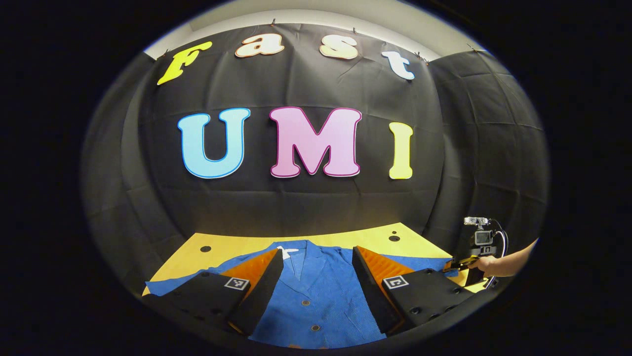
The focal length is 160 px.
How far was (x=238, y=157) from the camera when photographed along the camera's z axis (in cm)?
55.1

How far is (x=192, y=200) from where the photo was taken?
0.568 meters

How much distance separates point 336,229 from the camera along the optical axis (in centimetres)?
68.5

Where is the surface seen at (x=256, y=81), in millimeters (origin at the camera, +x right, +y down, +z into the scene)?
(-242, -458, 485)

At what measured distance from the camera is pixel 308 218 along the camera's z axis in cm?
66.3

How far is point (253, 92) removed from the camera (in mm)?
497

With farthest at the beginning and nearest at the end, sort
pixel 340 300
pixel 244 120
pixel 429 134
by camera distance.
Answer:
pixel 429 134 > pixel 244 120 > pixel 340 300

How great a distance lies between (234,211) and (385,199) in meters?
0.684

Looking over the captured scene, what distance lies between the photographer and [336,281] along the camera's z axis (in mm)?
394

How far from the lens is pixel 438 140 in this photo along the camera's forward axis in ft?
2.101

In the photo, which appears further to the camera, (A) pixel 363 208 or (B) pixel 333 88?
(A) pixel 363 208

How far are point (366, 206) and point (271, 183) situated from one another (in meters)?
0.422

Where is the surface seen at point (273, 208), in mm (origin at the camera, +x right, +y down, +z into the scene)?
(-176, 126, 630)

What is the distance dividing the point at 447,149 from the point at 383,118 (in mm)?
474

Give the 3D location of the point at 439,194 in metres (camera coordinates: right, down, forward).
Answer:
(0.724, 0.083, 0.717)

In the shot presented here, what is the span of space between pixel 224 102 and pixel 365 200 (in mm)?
768

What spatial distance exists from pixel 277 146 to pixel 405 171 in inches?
22.70

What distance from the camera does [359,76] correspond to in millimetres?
524

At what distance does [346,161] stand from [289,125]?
27.5 cm

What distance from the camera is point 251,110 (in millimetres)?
518

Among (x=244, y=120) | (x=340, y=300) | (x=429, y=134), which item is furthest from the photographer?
(x=429, y=134)

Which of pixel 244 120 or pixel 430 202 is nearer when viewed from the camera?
pixel 244 120
